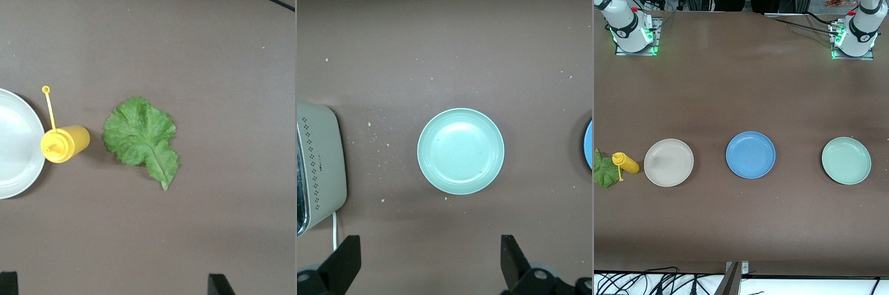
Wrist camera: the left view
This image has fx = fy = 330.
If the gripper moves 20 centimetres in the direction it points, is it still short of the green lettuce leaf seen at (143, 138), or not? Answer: yes
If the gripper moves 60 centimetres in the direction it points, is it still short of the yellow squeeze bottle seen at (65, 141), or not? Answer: no
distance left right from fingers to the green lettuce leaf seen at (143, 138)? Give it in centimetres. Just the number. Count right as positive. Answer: 2.5
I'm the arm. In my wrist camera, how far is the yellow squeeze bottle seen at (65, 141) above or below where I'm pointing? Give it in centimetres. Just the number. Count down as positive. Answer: -5.6
